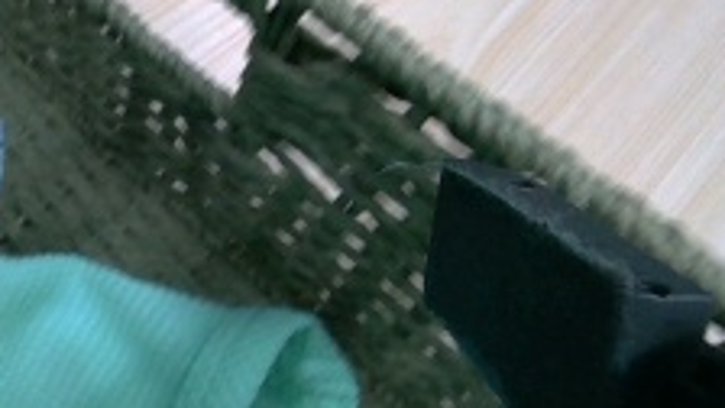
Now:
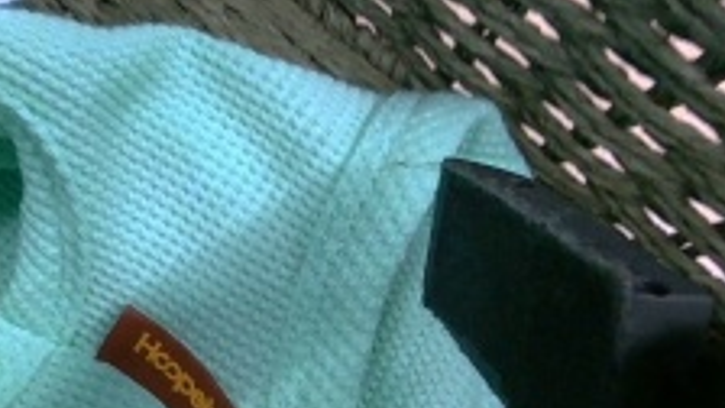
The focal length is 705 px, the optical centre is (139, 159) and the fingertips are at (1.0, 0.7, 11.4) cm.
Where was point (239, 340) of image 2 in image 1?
out of view
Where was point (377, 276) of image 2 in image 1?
out of view
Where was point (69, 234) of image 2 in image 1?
out of view
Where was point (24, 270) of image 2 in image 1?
out of view
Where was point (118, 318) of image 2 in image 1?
out of view
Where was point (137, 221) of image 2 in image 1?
out of view
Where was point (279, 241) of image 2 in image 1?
out of view
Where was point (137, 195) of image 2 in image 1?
[35, 390]
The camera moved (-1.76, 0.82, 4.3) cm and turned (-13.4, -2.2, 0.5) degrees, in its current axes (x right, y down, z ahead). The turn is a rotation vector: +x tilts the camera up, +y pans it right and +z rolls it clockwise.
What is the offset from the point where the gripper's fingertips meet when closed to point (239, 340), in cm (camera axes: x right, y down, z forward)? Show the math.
Match in image 1: out of view, so can't triangulate
Depth by eye ~ 13.4 cm
Right of the camera = (x - centre x) * depth / focal length = (239 - 139) * 13.4 / 705 = 1.9 cm
Down from the camera = (y - centre y) * depth / focal length = (340 - 159) * 13.4 / 705 = 3.4 cm
From the fingertips = (right, down, depth) - fingertips = (1.9, 3.4, 13.4) - (1.0, 0.7, 11.4) = (0.9, 2.7, 2.0) cm
Between the fingers? no
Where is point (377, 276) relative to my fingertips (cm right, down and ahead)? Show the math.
Match in image 1: out of view, so can't triangulate
Depth by eye ~ 12.8 cm
Right of the camera = (x - centre x) * depth / focal length = (377 - 139) * 12.8 / 705 = 4.3 cm
Down from the camera = (y - centre y) * depth / focal length = (276 - 159) * 12.8 / 705 = 2.1 cm
From the fingertips = (right, down, depth) - fingertips = (4.3, 2.1, 12.8) - (1.0, 0.7, 11.4) = (3.3, 1.4, 1.4) cm
Between the fingers? maybe
